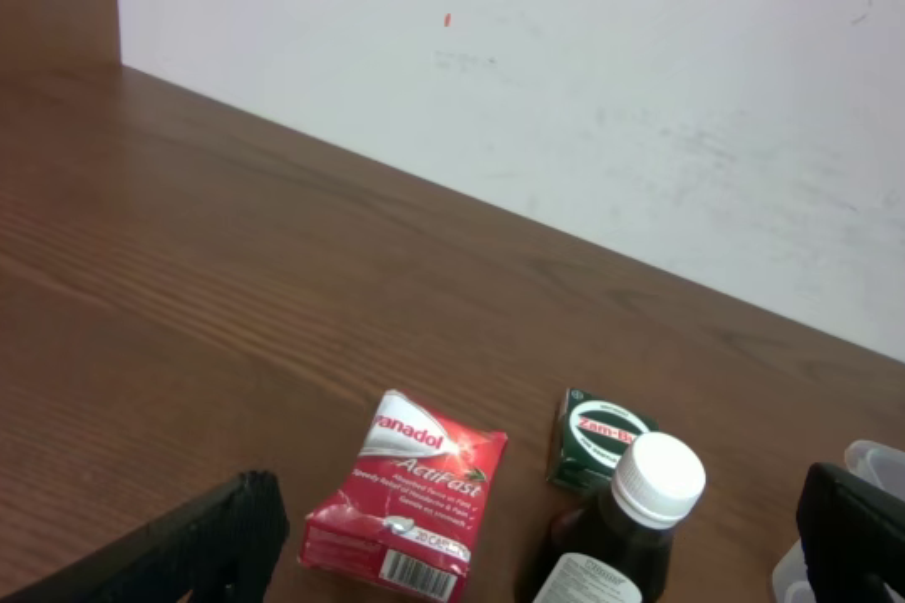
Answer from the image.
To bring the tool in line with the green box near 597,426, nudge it right.
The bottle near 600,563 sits 13.3 cm from the gripper's fingertips.
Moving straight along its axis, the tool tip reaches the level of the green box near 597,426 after 19.6 cm.
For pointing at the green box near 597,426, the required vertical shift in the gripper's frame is down.
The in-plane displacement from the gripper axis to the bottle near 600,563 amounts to 2.8 cm to the right and 10.8 cm down.
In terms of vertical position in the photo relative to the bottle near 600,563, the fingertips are further up.
